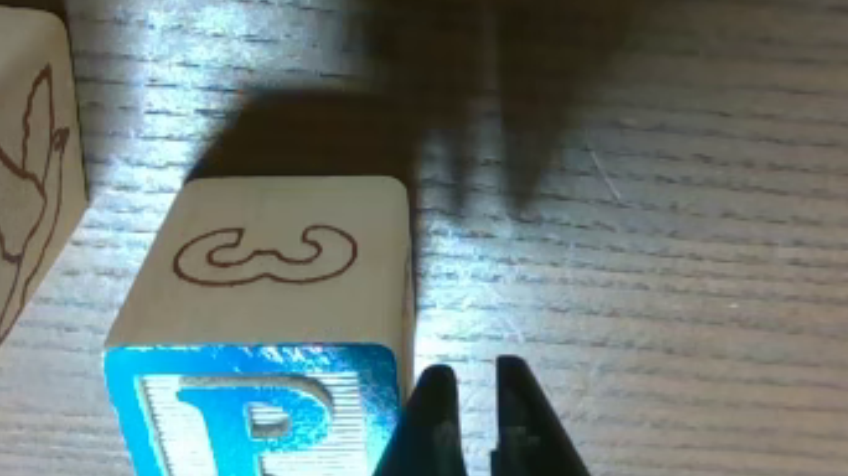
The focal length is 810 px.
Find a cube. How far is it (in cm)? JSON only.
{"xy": [259, 338], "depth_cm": 8.2}
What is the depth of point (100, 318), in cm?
11.7
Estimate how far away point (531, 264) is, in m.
0.11
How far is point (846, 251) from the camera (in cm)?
11.2
